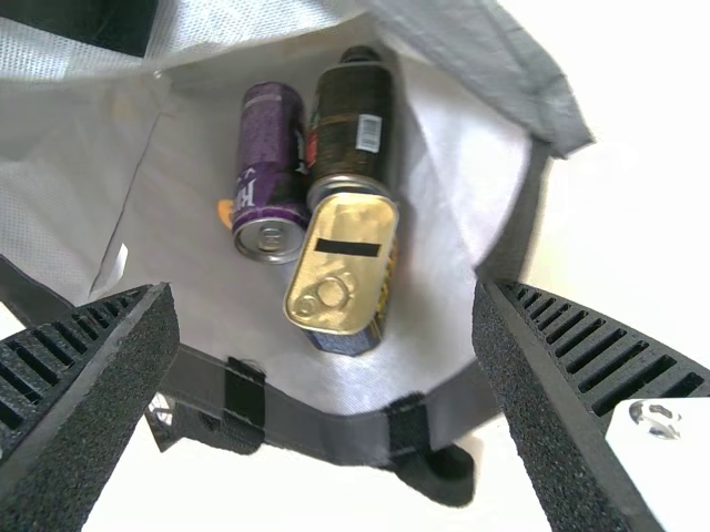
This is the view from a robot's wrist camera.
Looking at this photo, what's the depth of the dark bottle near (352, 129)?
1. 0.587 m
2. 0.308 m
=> 2.
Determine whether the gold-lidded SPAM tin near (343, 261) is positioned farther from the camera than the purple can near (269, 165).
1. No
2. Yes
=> 1.
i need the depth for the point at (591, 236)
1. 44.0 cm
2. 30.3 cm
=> 2.
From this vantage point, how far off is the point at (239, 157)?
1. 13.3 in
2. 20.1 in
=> 1.
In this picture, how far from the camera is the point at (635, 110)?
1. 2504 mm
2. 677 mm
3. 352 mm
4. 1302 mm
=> 3.
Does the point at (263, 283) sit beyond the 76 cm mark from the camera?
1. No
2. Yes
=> 1.
